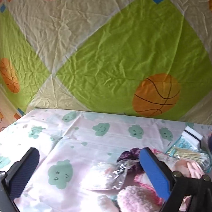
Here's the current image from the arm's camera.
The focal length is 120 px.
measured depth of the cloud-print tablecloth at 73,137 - 285 mm
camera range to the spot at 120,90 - 335 mm
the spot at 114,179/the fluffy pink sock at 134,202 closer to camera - The fluffy pink sock at 134,202
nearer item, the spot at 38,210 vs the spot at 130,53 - The spot at 38,210
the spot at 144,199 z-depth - 102 mm
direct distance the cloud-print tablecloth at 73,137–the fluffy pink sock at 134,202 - 219 mm
